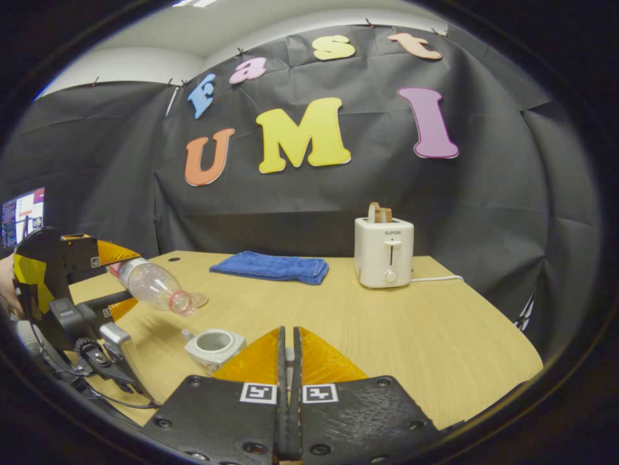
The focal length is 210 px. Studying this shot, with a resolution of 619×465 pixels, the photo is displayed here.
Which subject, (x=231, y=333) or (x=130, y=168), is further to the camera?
(x=130, y=168)

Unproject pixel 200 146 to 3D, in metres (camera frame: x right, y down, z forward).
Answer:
(-0.554, -0.510, 0.869)

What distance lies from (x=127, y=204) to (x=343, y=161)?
46.85 inches

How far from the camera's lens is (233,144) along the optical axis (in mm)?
795

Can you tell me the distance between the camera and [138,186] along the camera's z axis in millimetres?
893

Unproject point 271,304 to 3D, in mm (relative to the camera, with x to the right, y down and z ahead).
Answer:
(-76, 165, 387)

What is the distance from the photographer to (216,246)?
853 mm

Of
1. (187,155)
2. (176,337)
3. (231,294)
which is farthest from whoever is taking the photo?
(187,155)

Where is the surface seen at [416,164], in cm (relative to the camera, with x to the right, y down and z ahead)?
(33.3, -23.7, 53.9)

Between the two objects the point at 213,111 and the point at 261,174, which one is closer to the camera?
the point at 261,174

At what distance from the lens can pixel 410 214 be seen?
1.961ft

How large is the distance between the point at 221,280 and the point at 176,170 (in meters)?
0.84

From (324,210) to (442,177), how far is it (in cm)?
41.5

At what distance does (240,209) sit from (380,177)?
1.779 feet

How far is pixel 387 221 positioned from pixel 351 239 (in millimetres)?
200

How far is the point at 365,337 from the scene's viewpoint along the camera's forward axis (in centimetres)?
26.3

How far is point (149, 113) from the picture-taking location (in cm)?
86.9

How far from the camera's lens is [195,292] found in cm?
42.6

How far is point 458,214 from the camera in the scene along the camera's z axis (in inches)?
20.79

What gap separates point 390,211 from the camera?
48.5 cm

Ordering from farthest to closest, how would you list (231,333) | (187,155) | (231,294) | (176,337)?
1. (187,155)
2. (231,294)
3. (176,337)
4. (231,333)

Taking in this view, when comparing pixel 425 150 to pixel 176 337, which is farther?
pixel 425 150

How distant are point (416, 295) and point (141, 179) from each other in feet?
4.79
